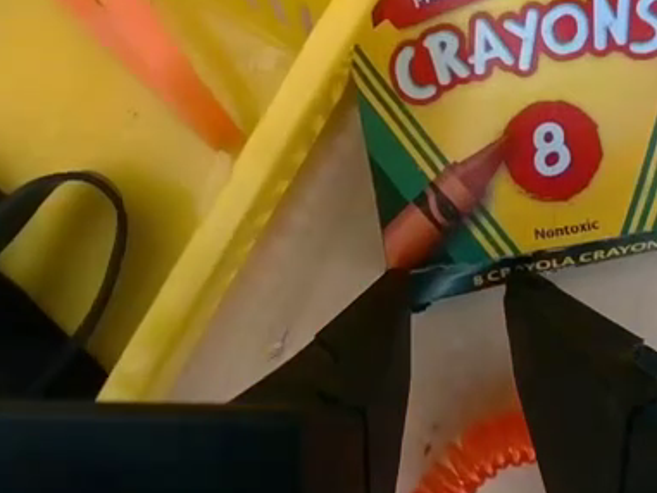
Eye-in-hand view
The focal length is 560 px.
### The yellow-green crayon box at (554, 73) is the destination. Which way should the black clip at (4, 261) be pushed: left or right?
Right

### The direction from the black clip at (4, 261) to the yellow-green crayon box at (554, 73) in the image: down or up?
Up

